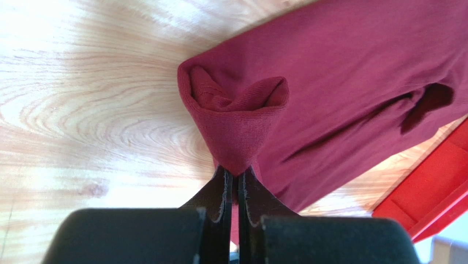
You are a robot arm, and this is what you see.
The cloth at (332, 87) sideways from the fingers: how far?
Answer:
Right by 7.6 centimeters.
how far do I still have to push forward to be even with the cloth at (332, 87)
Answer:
7.0 centimeters.
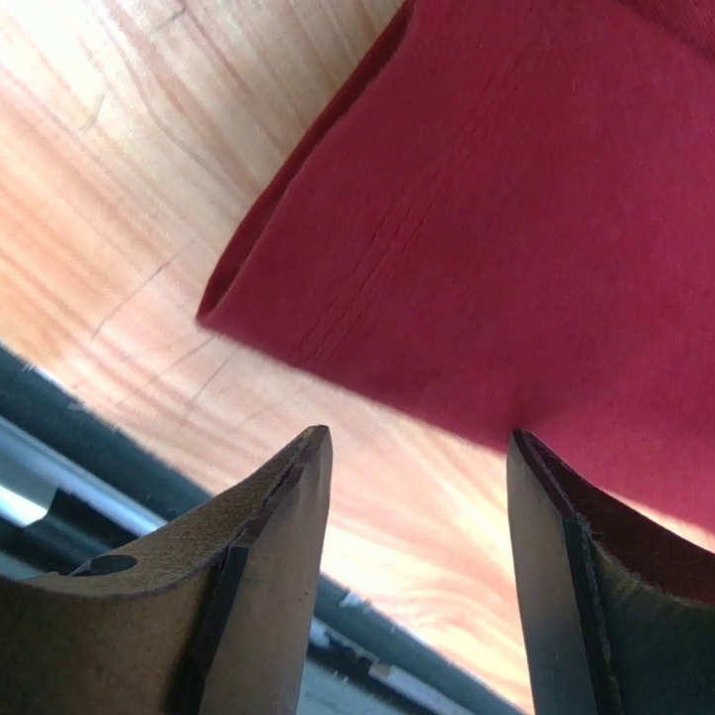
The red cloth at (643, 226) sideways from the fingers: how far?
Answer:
Right by 5.1 centimeters.
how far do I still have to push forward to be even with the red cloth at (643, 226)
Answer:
3.6 centimeters.
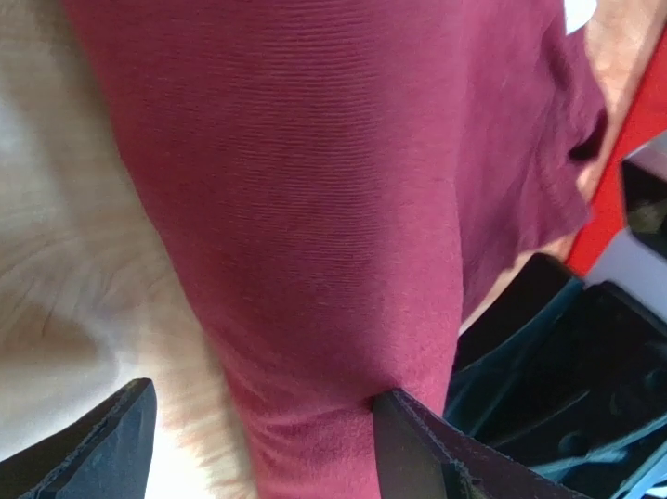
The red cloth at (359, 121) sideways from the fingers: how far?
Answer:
Right by 1.7 centimeters.
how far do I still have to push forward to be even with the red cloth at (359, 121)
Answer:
1.5 centimeters.
